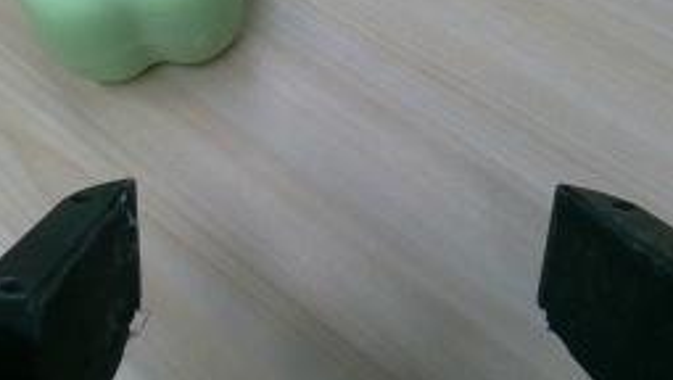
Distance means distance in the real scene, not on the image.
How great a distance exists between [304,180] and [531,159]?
57mm

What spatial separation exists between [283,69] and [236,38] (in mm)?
17

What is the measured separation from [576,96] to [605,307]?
8.4 centimetres

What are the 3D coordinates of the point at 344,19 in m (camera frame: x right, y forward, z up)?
(0.002, 0.162, 0.048)

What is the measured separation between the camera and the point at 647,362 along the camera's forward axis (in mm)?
78

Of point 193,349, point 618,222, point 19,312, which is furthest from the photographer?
point 193,349

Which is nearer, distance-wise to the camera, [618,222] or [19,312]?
[19,312]

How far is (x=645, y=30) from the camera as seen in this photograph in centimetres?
16.1

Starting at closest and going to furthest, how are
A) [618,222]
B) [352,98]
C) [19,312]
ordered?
1. [19,312]
2. [618,222]
3. [352,98]

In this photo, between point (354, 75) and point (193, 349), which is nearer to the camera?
point (193, 349)

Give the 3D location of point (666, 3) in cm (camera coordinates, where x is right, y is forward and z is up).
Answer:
(9.0, 16.4, 5.1)

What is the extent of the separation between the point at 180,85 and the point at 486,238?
0.292 ft

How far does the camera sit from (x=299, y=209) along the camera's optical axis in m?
0.143

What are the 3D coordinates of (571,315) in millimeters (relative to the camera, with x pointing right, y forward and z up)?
(36, 94, -20)

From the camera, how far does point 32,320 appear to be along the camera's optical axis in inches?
2.36

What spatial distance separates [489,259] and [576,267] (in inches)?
1.91

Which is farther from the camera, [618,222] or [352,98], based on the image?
[352,98]

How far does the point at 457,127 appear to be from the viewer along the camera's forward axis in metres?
0.151

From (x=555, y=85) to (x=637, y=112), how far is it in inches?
0.82

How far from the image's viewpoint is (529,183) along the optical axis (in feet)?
0.479

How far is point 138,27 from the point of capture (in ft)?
0.435

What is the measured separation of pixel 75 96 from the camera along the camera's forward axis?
153 millimetres

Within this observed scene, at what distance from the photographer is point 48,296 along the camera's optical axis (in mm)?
62
